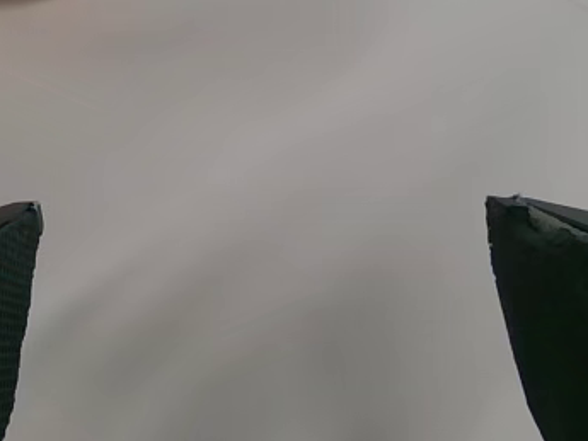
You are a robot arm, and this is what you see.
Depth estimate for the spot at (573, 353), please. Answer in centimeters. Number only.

8.2

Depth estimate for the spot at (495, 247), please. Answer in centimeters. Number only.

10.4

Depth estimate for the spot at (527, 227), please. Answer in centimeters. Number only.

9.5

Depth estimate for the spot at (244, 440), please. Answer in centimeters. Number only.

18.4

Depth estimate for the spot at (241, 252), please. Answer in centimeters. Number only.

22.5

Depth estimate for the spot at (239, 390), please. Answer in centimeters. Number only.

19.5

